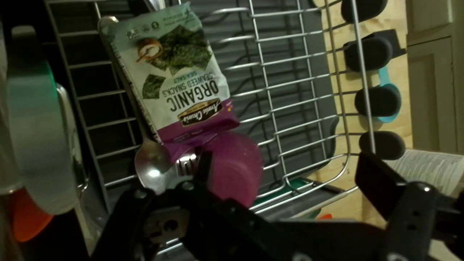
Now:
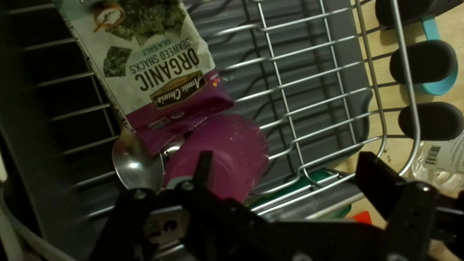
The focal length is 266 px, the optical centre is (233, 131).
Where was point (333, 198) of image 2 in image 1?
[310, 202]
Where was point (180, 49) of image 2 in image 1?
[203, 80]
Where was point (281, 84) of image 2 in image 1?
[272, 109]
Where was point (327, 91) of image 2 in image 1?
[305, 114]
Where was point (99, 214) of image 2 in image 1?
hidden
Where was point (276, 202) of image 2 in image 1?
[263, 205]
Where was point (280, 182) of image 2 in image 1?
[266, 188]
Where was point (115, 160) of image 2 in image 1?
[136, 165]
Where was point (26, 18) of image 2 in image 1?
[70, 42]
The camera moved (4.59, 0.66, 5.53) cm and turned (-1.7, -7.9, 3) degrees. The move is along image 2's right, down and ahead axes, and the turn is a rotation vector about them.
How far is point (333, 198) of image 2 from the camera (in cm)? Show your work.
Match in image 1: (310, 202)
Lens distortion: small
Corrected for the turn = (310, 202) rotated by (1.7, 7.9, -3) degrees = (355, 192)
Disparity in x = 355 - 333 = 22 px
Pixels from centre = 355 - 233 = 122 px
Depth = (focal length * move right - pixels from centre * move ahead) / disparity = (266 * 4.59 - 122 * 5.53) / 22 = (1220.94 - 674.66) / 22 = 546.28 / 22 = 24.8 cm
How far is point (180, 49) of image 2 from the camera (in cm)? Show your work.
Match in image 1: (203, 80)
Lens distortion: small
Corrected for the turn = (203, 80) rotated by (1.7, 7.9, -3) degrees = (237, 73)
Disparity in x = 237 - 180 = 57 px
Pixels from centre = 237 - 233 = 4 px
Depth = (focal length * move right - pixels from centre * move ahead) / disparity = (266 * 4.59 - 4 * 5.53) / 57 = (1220.94 - 22.12) / 57 = 1198.82 / 57 = 21.0 cm
